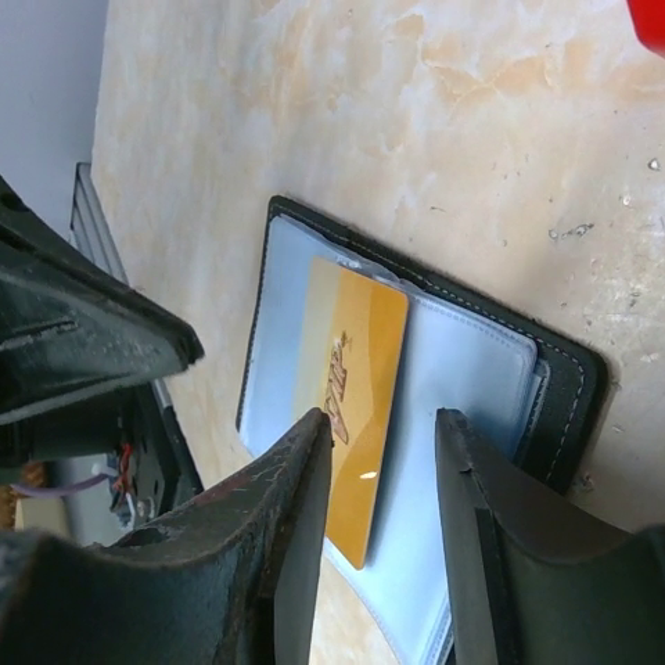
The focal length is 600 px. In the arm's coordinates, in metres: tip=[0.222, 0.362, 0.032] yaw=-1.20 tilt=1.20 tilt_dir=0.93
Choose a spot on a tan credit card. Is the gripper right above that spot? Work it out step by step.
Tan credit card: at (355, 311)
Going straight down, the gripper lands at: (425, 416)
Gap right in the image ≈ -0.026 m
Gap up in the image ≈ 0.029 m
Image right, in the arm's axes = (cos(yaw), sin(yaw)) = (cos(-1.20), sin(-1.20)) = (0.362, -0.932)
Image up, in the arm's axes = (-sin(yaw), cos(yaw)) = (0.932, 0.362)
Move = gap right × image right + gap up × image up = -0.026 × (0.362, -0.932) + 0.029 × (0.932, 0.362) = (0.018, 0.035) m
Target = tip + move = (0.222, 0.362) + (0.018, 0.035) = (0.240, 0.397) m
Distance to move = √(0.018² + 0.035²) = 0.039 m
Lined up (within 0.02 m)? 0.039 ≥ 0.02, so no
